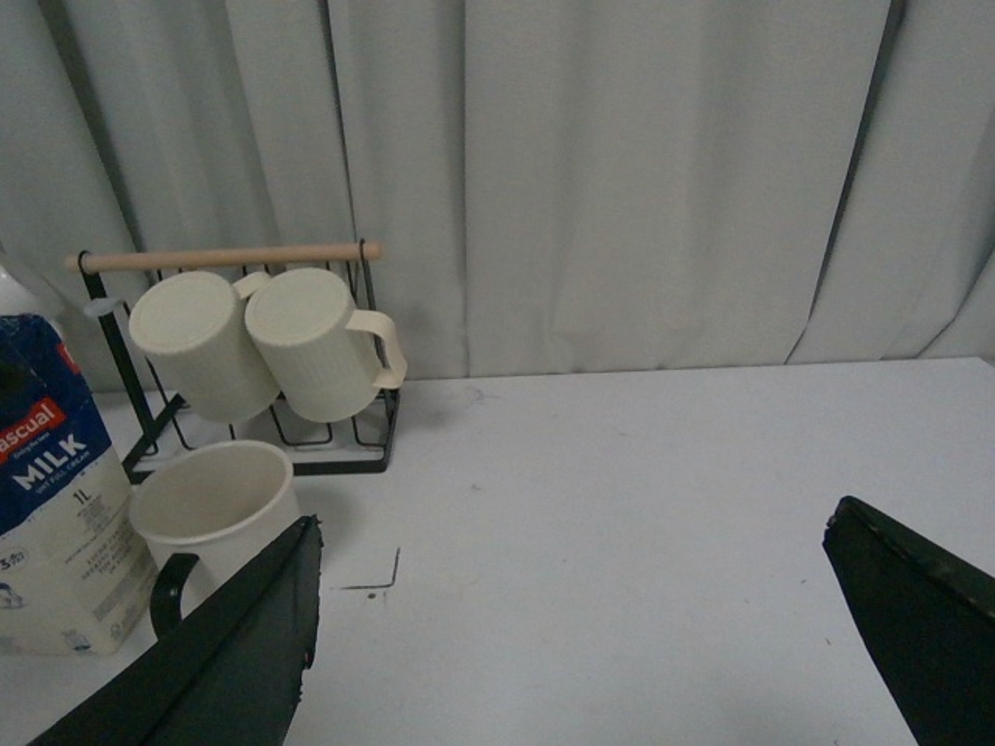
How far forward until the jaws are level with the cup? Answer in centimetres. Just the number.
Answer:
25.1
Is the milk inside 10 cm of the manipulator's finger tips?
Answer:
No.
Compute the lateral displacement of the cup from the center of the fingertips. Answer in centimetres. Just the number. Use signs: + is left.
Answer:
+20.2
